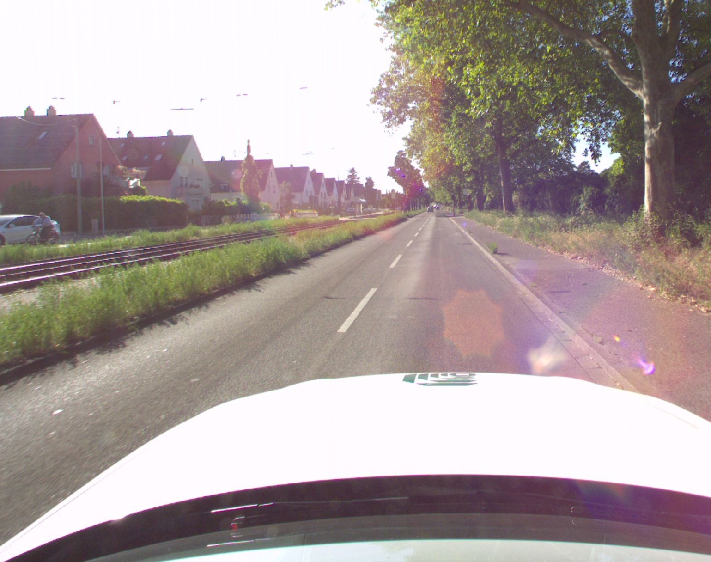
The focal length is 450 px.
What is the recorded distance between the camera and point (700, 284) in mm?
5465

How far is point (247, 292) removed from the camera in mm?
9266

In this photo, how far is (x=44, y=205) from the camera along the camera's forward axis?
35.7 m

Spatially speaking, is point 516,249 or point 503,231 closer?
point 516,249

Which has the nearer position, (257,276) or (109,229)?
(257,276)

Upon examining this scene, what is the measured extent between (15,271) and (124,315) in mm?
11825

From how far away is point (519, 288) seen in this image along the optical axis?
8297 mm

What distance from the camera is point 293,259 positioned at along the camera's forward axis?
1302 centimetres

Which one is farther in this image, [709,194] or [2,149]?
[2,149]

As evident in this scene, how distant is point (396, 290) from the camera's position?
8536 millimetres

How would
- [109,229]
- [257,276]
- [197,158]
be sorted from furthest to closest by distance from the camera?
[197,158], [109,229], [257,276]

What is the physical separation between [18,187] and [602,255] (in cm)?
4488

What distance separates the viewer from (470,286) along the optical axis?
28.6ft

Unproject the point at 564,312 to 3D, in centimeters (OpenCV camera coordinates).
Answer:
(290, 45, 591)

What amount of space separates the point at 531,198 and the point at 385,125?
1191 inches

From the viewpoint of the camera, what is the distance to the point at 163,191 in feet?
181

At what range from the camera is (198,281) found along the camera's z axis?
8.77 m

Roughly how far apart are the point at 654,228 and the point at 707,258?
151cm

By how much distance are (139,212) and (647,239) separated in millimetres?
39199

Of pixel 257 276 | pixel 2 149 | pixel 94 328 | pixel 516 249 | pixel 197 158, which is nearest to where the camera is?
pixel 94 328

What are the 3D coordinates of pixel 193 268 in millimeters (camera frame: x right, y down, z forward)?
(-2793, -277, 8772)

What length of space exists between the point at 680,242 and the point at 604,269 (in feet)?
4.97

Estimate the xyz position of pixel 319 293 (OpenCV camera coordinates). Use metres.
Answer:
(-0.58, 0.19, 8.67)
